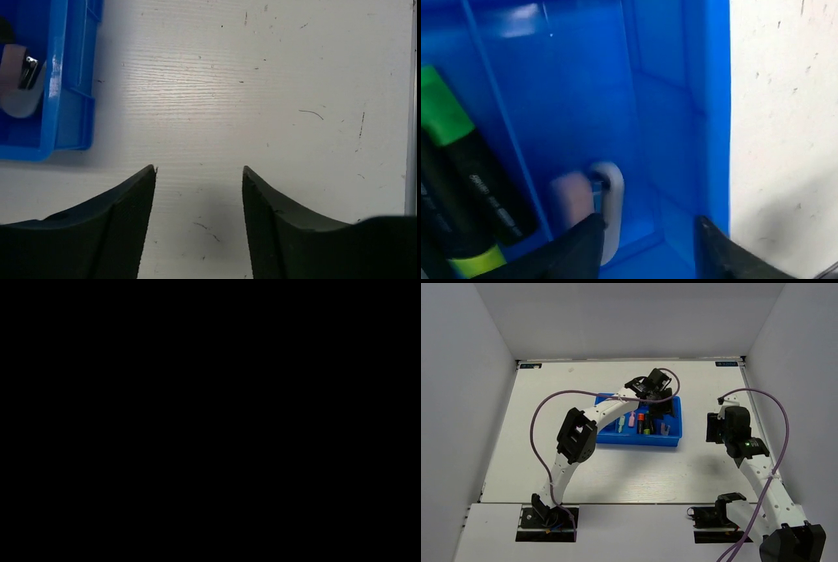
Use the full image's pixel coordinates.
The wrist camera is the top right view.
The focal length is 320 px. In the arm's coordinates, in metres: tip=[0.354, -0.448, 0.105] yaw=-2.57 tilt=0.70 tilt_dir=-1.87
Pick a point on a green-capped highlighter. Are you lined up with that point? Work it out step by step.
Green-capped highlighter: pixel (482, 180)
Spot straight below the gripper: (598, 177)
Error right in the picture ≈ -0.061 m
Error up in the picture ≈ 0.013 m
Picture right, in the arm's axes = (cos(yaw), sin(yaw)) = (cos(-2.57), sin(-2.57)) = (-0.841, -0.541)
Picture up, in the arm's axes = (-sin(yaw), cos(yaw)) = (0.541, -0.841)
Move = error right × picture right + error up × picture up = -0.061 × (-0.841, -0.541) + 0.013 × (0.541, -0.841) = (0.058, 0.022) m
New position = tip + move = (0.354, -0.448) + (0.058, 0.022) = (0.412, -0.426) m
Length of the move = √(0.058² + 0.022²) = 0.062 m
Lined up (within 0.02 m)? 0.062 ≥ 0.02, so no
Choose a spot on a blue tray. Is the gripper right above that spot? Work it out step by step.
Blue tray: pixel (708, 108)
Spot straight below the gripper: (598, 177)
Error right in the picture ≈ 0.032 m
Error up in the picture ≈ 0.048 m
Picture right, in the arm's axes = (cos(yaw), sin(yaw)) = (cos(-2.57), sin(-2.57)) = (-0.841, -0.541)
Picture up, in the arm's axes = (-sin(yaw), cos(yaw)) = (0.541, -0.841)
Move = error right × picture right + error up × picture up = 0.032 × (-0.841, -0.541) + 0.048 × (0.541, -0.841) = (-0.001, -0.058) m
New position = tip + move = (0.354, -0.448) + (-0.001, -0.058) = (0.353, -0.506) m
Length of the move = √((-0.001)² + (-0.058)²) = 0.058 m
Lined up (within 0.02 m)? 0.058 ≥ 0.02, so no
